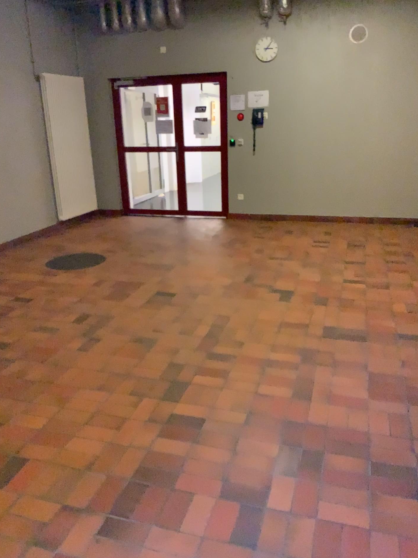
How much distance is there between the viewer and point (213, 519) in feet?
6.20

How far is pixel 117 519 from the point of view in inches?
74.8

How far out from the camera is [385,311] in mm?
3807

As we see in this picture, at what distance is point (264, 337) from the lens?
343 centimetres

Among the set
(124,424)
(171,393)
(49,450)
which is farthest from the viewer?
(171,393)

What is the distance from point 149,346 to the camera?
10.9 feet

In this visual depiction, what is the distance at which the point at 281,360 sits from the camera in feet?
10.2

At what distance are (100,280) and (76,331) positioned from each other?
116 cm

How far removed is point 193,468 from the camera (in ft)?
7.09

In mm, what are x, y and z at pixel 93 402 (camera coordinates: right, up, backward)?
(-651, -695, -2683)

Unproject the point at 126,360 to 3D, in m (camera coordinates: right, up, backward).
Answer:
(-0.54, -0.54, -3.15)

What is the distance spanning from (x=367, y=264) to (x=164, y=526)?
12.2 feet

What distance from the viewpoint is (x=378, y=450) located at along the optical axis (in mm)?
2239

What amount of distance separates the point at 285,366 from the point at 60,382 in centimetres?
140

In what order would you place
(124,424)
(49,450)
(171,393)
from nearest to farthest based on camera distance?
(49,450) → (124,424) → (171,393)

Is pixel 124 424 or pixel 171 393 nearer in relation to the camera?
pixel 124 424

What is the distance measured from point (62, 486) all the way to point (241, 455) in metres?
0.81

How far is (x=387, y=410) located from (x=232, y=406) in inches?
32.4

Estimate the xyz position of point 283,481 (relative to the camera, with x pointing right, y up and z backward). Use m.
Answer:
(0.32, -0.88, -2.07)

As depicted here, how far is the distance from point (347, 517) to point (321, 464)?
0.30 meters

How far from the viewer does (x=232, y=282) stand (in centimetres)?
455

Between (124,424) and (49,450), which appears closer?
(49,450)
